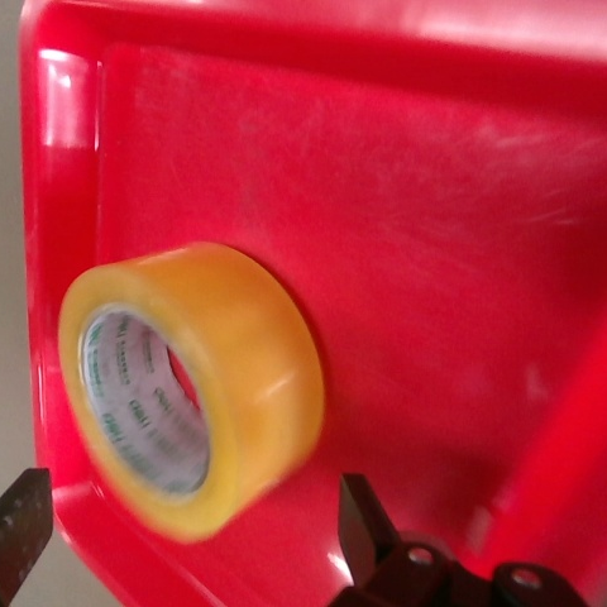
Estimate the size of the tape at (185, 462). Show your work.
True size: about 10.1 cm
Edge pixels: (159, 255), (232, 516)
Apparent size = sqrt((232 - 159)^2 + (516 - 255)^2) = 271 px
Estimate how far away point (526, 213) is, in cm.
13.6
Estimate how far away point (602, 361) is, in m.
0.13
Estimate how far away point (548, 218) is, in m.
0.13
